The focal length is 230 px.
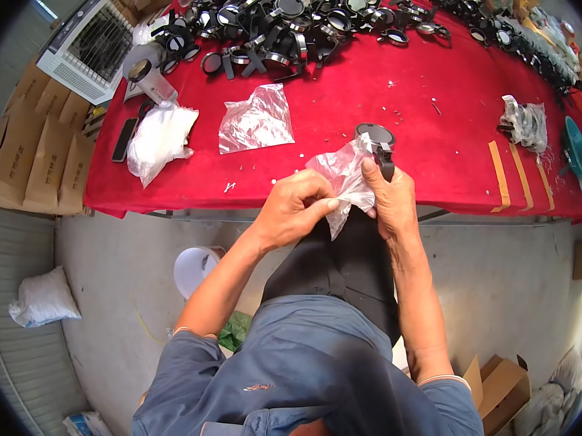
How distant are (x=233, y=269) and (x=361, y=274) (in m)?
0.294

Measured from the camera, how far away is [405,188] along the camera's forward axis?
0.955 feet

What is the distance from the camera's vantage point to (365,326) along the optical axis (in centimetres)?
40.7

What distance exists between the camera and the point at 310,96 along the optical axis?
456 mm

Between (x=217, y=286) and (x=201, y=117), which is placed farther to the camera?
(x=201, y=117)

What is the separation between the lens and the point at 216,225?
1.259 m

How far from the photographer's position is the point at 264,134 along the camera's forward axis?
1.465ft

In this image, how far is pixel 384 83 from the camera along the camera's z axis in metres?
0.441

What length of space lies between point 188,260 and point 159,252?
2.164ft

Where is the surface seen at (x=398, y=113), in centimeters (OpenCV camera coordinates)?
(24.2, -23.6, 42.5)

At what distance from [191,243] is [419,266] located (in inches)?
51.35

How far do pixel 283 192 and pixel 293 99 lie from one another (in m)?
0.288

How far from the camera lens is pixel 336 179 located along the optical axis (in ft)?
1.121

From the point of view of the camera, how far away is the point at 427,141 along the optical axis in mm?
409

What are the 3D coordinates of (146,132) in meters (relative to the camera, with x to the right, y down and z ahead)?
(-0.389, -0.228, 0.477)

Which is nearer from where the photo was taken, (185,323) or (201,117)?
(185,323)

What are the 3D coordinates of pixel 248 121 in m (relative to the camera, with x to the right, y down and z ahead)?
(-0.094, -0.210, 0.452)

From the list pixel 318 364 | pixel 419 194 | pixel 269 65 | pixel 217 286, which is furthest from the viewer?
pixel 269 65

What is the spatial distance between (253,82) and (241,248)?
41.7cm

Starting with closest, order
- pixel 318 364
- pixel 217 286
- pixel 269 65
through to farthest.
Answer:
pixel 318 364
pixel 217 286
pixel 269 65

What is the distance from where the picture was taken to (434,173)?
0.401 meters

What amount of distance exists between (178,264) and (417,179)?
40.13 inches

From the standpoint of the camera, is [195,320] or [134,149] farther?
[134,149]
